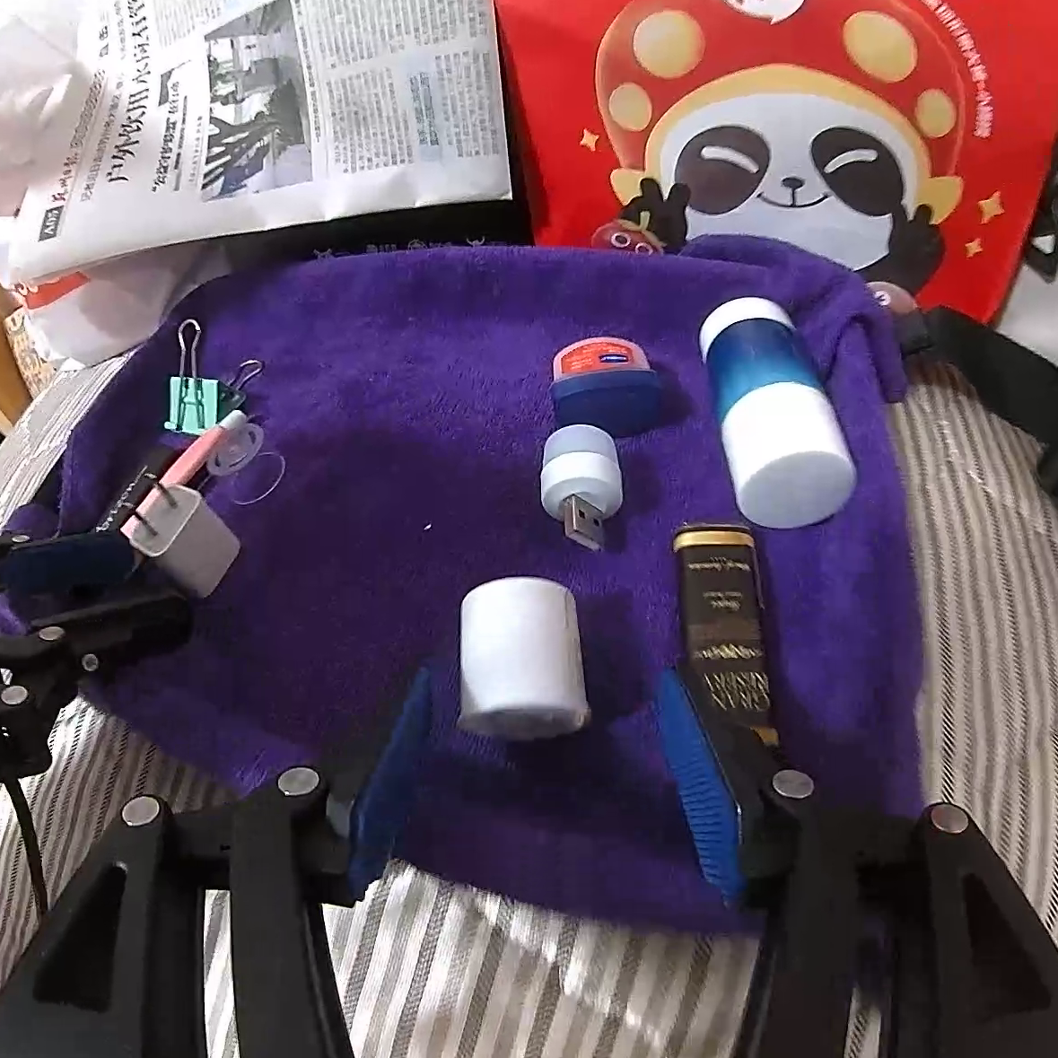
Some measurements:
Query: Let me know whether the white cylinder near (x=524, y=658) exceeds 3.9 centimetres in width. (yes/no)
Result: no
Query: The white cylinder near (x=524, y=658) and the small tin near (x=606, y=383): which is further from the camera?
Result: small tin
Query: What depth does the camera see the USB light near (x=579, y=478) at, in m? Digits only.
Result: 0.15
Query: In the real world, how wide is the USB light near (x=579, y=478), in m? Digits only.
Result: 0.02
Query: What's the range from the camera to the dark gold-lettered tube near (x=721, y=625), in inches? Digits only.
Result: 5
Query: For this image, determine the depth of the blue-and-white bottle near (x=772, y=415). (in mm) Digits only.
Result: 140
